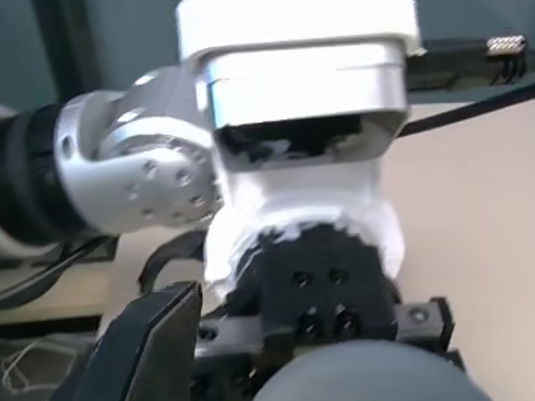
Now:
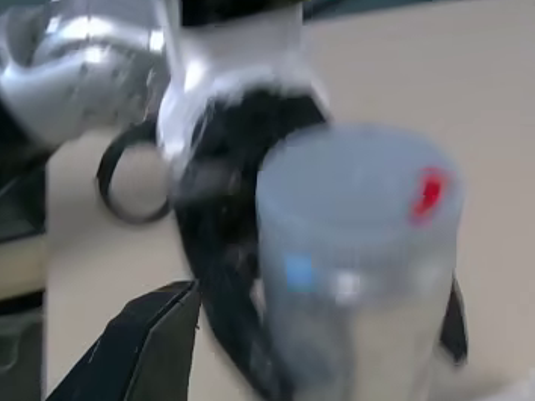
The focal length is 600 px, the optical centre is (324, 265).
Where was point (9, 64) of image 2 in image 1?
[75, 152]
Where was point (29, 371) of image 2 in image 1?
hidden
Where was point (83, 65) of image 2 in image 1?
[147, 164]
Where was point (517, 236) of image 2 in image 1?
out of view
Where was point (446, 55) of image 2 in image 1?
out of view
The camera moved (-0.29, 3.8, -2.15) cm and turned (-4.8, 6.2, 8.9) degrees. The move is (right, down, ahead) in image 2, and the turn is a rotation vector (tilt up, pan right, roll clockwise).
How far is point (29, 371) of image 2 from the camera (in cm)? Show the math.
Same point in image 1: hidden, so can't triangulate
Depth ~ 127.8 cm
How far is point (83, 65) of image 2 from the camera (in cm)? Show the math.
Same point in image 1: (147, 164)
Lens distortion: small
Without the rotation = (147, 164) rotated by (4.8, -6.2, -8.9) degrees = (52, 142)
Shift in y = 142 - 65 = 77 px
Pixels from centre = 142 - 265 = -123 px
Depth = (focal length * move down - pixels from centre * move ahead) / shift = (600 * 3.8 - (-123) * (-2.15)) / 77 = (2280 - 264.45) / 77 = 2015.55 / 77 = 26.2 cm
